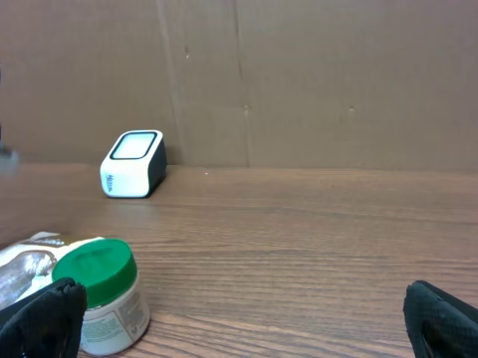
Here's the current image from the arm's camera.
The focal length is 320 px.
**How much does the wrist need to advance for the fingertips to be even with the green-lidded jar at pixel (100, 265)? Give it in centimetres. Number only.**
14.6

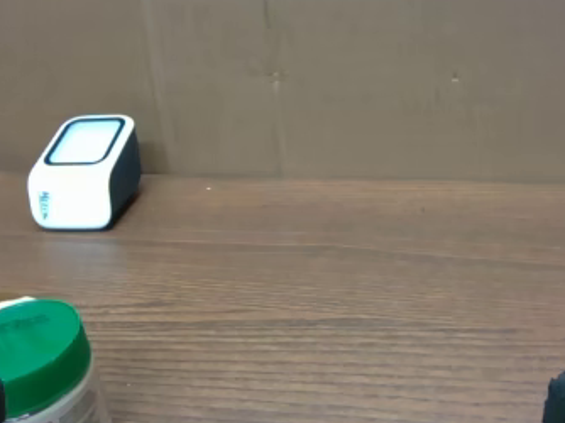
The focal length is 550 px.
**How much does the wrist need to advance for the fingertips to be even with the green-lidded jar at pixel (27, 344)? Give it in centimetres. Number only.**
14.6

